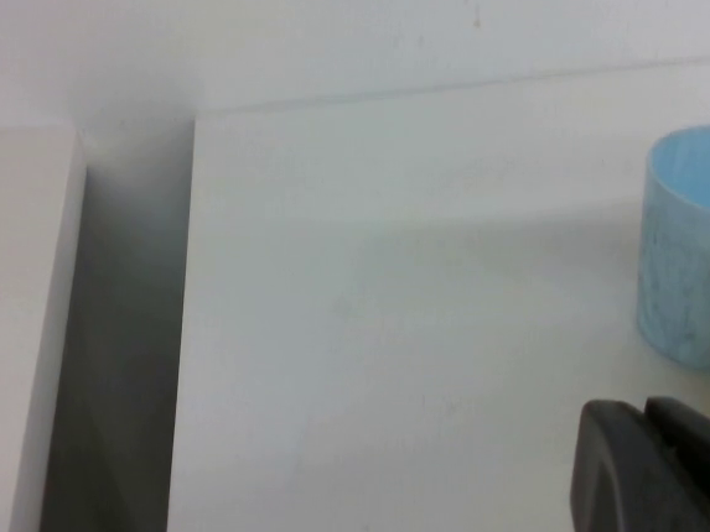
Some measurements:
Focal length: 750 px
**What distance separates the spot at (532, 354) from the spot at (431, 353)? Measure in inches.**
It comes to 1.9 inches.

**Along the viewing direction, how far away is the spot at (104, 343)? Measure in inches.**
Somewhere near 26.8 inches.

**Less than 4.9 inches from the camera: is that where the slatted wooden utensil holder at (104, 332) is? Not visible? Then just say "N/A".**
N/A

**How far do you reckon the spot at (442, 194) is from the light blue cup at (698, 245)? Measure in inches. Not visible? Then just say "N/A".**
7.7 inches or so.

